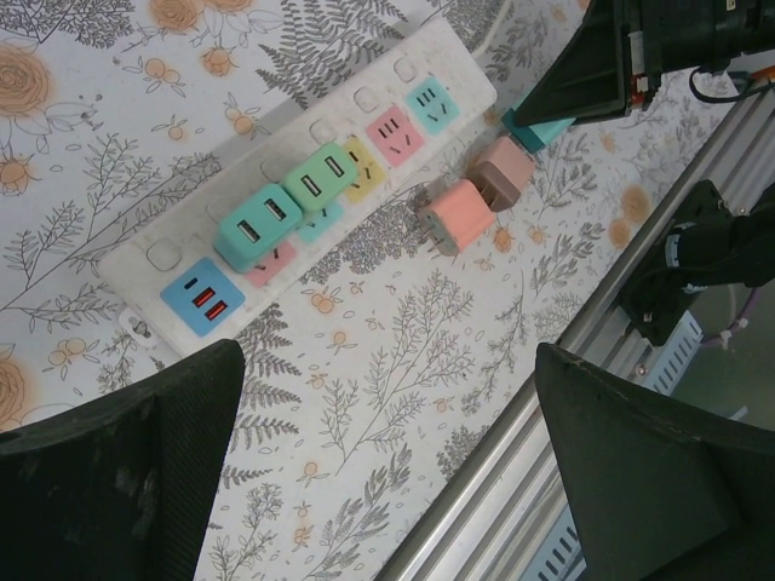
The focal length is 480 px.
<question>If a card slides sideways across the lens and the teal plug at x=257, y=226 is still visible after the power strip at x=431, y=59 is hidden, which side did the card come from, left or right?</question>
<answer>right</answer>
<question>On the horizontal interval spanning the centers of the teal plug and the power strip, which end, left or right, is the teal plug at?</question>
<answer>left</answer>
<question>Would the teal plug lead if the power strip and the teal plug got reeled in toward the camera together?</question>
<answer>yes</answer>
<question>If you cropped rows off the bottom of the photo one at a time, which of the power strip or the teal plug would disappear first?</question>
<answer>the teal plug</answer>
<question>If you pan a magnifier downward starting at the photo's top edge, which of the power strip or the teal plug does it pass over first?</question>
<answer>the power strip</answer>
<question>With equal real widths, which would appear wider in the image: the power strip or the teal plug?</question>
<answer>the teal plug</answer>
